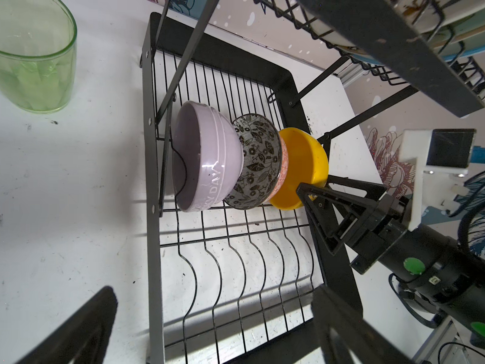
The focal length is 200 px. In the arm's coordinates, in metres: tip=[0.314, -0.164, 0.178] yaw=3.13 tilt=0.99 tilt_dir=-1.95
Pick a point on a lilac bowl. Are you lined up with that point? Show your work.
Lilac bowl: at (205, 138)
Spot straight below the gripper: (139, 285)
Gap right in the picture ≈ 0.018 m
Gap up in the picture ≈ 0.112 m
Picture right, in the arm's axes = (cos(yaw), sin(yaw)) = (cos(3.13), sin(3.13)) = (-1.000, 0.012)
Picture up, in the arm's axes = (-sin(yaw), cos(yaw)) = (-0.012, -1.000)
Move = gap right · picture right + gap up · picture up = 0.018 · (-1.000, 0.012) + 0.112 · (-0.012, -1.000) = (-0.019, -0.112) m
New position = tip + move = (0.314, -0.164) + (-0.019, -0.112) = (0.295, -0.276) m
Distance to move = √((-0.019)² + (-0.112)²) = 0.114 m
Lined up (within 0.02 m)? 0.114 ≥ 0.02, so no
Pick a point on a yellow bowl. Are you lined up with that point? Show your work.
Yellow bowl: at (308, 158)
Spot straight below the gripper: (139, 285)
Gap right in the picture ≈ 0.173 m
Gap up in the picture ≈ 0.138 m
Picture right, in the arm's axes = (cos(yaw), sin(yaw)) = (cos(3.13), sin(3.13)) = (-1.000, 0.012)
Picture up, in the arm's axes = (-sin(yaw), cos(yaw)) = (-0.012, -1.000)
Move = gap right · picture right + gap up · picture up = 0.173 · (-1.000, 0.012) + 0.138 · (-0.012, -1.000) = (-0.175, -0.136) m
New position = tip + move = (0.314, -0.164) + (-0.175, -0.136) = (0.139, -0.300) m
Distance to move = √((-0.175)² + (-0.136)²) = 0.222 m
Lined up (within 0.02 m)? 0.222 ≥ 0.02, so no
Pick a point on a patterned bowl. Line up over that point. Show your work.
Patterned bowl: at (257, 133)
Spot straight below the gripper: (139, 285)
Gap right in the picture ≈ 0.106 m
Gap up in the picture ≈ 0.164 m
Picture right, in the arm's axes = (cos(yaw), sin(yaw)) = (cos(3.13), sin(3.13)) = (-1.000, 0.012)
Picture up, in the arm's axes = (-sin(yaw), cos(yaw)) = (-0.012, -1.000)
Move = gap right · picture right + gap up · picture up = 0.106 · (-1.000, 0.012) + 0.164 · (-0.012, -1.000) = (-0.108, -0.163) m
New position = tip + move = (0.314, -0.164) + (-0.108, -0.163) = (0.206, -0.327) m
Distance to move = √((-0.108)² + (-0.163)²) = 0.196 m
Lined up before the move (within 0.02 m)? 0.196 ≥ 0.02, so no
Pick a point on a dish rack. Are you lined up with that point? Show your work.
Dish rack: at (241, 319)
Spot straight below the gripper: (139, 285)
Gap right in the picture ≈ 0.129 m
Gap up in the picture ≈ -0.039 m
Picture right, in the arm's axes = (cos(yaw), sin(yaw)) = (cos(3.13), sin(3.13)) = (-1.000, 0.012)
Picture up, in the arm's axes = (-sin(yaw), cos(yaw)) = (-0.012, -1.000)
Move = gap right · picture right + gap up · picture up = 0.129 · (-1.000, 0.012) + (-0.039) · (-0.012, -1.000) = (-0.129, 0.041) m
New position = tip + move = (0.314, -0.164) + (-0.129, 0.041) = (0.185, -0.123) m
Distance to move = √((-0.129)² + 0.041²) = 0.135 m
Lined up (within 0.02 m)? 0.135 ≥ 0.02, so no
